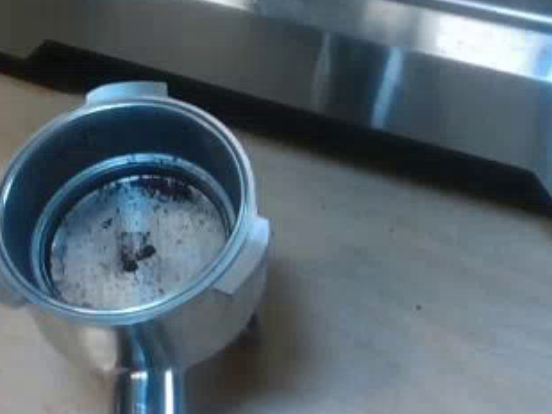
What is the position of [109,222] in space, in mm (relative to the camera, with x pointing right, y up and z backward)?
(-39, -3, -258)

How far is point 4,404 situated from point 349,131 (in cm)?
11.9

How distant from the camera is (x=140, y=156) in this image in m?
0.262

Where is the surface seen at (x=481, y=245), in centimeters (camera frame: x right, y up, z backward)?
(5.6, -1.1, -30.3)

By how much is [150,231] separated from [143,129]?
0.024m

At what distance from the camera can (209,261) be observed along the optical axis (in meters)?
0.250

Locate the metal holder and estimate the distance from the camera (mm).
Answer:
(129, 231), 256 mm

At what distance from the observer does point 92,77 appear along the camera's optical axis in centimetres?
36.2

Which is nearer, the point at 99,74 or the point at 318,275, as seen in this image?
the point at 318,275

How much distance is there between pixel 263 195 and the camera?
0.323m

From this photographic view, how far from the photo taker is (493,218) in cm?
30.8

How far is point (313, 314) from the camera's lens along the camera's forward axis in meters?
0.293

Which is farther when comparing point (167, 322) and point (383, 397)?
point (383, 397)

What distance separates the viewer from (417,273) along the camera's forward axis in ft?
0.979

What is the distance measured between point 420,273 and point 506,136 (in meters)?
0.044

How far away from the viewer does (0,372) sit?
0.290 metres

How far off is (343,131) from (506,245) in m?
0.054

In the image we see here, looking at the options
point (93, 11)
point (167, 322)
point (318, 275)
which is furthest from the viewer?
point (93, 11)
